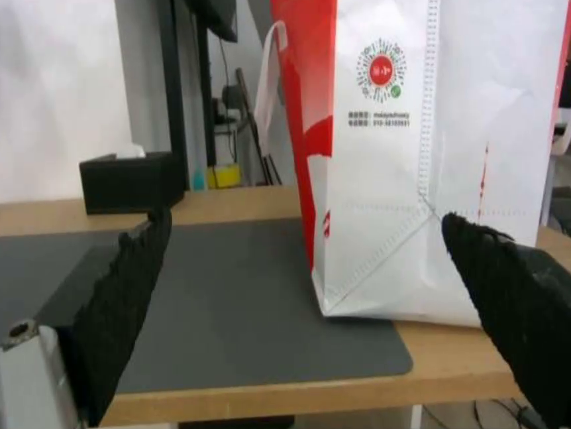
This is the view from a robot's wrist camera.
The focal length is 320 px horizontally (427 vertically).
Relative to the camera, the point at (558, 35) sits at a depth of 0.296 m.
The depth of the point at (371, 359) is 0.302 m.
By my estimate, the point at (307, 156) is 0.336 m from the camera.
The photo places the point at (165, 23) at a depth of 0.942 m.
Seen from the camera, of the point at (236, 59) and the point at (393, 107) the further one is the point at (236, 59).
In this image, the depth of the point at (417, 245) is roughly 0.321 m.
